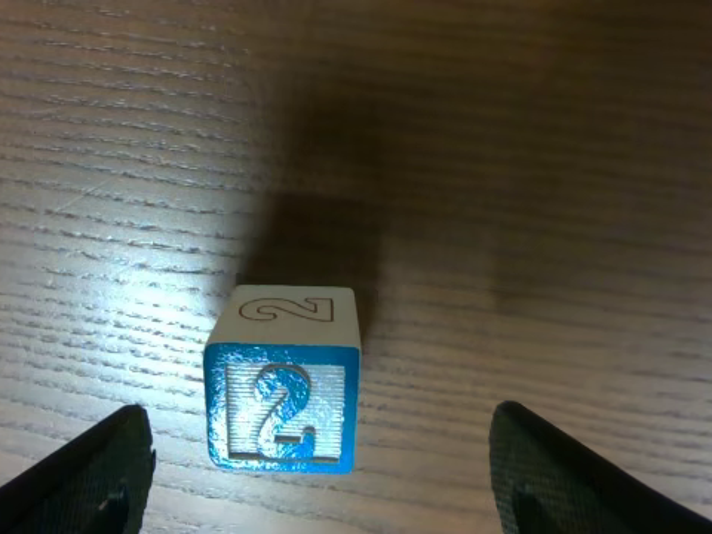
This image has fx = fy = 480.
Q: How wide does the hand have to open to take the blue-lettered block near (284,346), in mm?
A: Approximately 29 millimeters.
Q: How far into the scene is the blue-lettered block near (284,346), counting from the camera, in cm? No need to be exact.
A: Approximately 9 centimeters.
